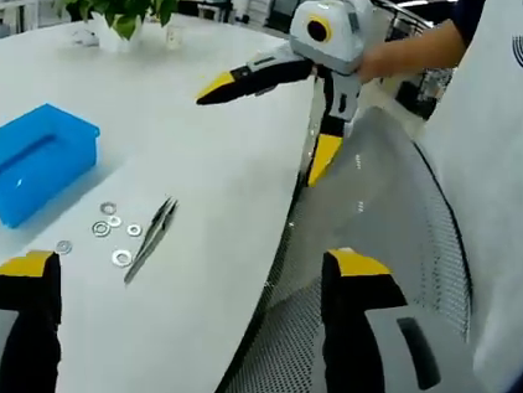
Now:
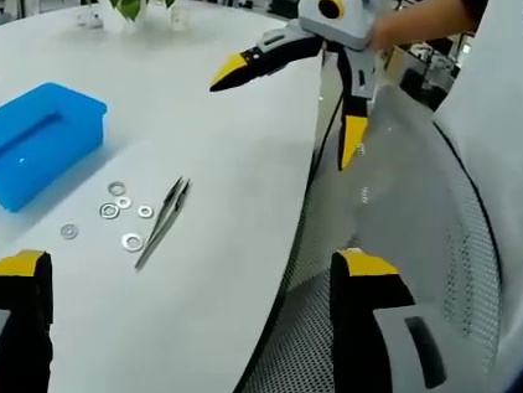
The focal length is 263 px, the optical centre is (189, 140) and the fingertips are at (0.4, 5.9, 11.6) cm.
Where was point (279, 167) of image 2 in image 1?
[264, 190]
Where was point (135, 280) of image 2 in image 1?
[125, 294]
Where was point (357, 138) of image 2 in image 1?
[328, 156]
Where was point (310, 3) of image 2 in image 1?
[300, 24]
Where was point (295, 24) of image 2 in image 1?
[286, 46]
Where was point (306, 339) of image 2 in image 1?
[283, 352]
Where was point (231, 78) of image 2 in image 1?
[218, 94]
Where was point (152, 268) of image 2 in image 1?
[140, 282]
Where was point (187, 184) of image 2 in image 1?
[174, 204]
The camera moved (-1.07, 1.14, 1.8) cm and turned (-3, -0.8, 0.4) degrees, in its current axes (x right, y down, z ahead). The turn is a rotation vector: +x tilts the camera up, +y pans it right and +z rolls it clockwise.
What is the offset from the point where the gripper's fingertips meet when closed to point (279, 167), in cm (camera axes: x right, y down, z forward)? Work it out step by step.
In image 1: (264, 190)
Lens distortion: too large to triangulate
Estimated depth ≈ 33.7 cm
Right of the camera ≈ 12.1 cm
Down from the camera ≈ 3.7 cm
From the fingertips = (right, down, depth) - fingertips = (12.1, 3.7, 33.7) - (0.4, 5.9, 11.6) = (11.7, -2.2, 22.1) cm
Between the fingers? no
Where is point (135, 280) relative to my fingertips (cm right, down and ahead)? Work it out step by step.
In image 1: (125, 294)
Lens distortion: too large to triangulate
Estimated depth ≈ 19.3 cm
Right of the camera ≈ -4.4 cm
Down from the camera ≈ 11.7 cm
From the fingertips = (right, down, depth) - fingertips = (-4.4, 11.7, 19.3) - (0.4, 5.9, 11.6) = (-4.8, 5.8, 7.7) cm
Between the fingers? no
